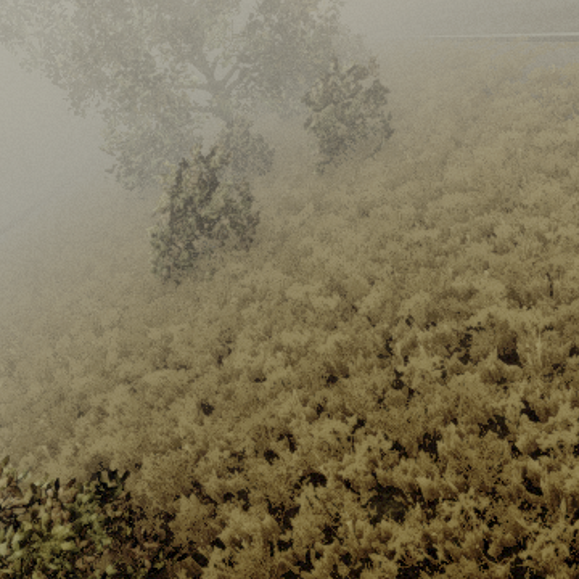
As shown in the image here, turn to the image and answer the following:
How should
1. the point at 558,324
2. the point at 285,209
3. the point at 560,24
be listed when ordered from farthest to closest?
the point at 560,24
the point at 285,209
the point at 558,324

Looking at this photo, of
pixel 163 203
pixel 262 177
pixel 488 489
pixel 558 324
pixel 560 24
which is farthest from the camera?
pixel 560 24

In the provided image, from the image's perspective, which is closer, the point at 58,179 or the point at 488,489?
the point at 488,489

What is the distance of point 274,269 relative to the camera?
40.6ft

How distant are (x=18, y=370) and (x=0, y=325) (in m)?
6.48

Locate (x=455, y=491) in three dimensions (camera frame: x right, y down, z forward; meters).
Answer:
(1.73, 2.16, 5.57)

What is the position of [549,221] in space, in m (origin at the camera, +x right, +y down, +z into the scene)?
(4.29, -1.09, 9.54)

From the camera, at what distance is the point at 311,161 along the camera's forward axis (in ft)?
63.0

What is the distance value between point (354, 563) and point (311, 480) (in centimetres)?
139

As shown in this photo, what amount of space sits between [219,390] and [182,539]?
3324 mm

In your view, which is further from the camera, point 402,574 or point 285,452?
point 285,452

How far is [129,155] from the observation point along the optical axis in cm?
2285

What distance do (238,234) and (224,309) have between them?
3.09m

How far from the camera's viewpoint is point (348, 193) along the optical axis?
51.2 feet

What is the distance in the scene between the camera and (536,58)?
20096mm

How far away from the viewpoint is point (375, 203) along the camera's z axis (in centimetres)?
1366

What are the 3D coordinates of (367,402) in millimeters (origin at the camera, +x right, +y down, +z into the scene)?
(1000, 1543, 6972)

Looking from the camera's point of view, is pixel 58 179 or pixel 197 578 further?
pixel 58 179

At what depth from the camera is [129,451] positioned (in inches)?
314

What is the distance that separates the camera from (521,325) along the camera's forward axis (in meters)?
7.26

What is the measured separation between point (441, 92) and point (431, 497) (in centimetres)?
1774

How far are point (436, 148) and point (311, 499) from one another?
37.1ft
